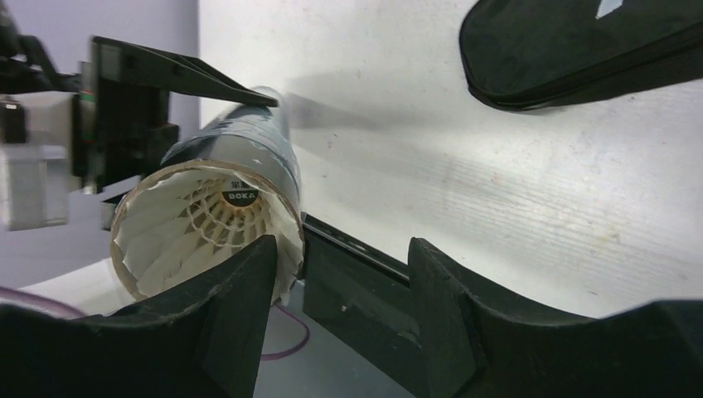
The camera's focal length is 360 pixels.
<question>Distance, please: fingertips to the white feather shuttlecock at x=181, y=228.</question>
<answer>6.9cm</answer>
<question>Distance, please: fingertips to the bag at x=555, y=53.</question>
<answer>23.3cm</answer>
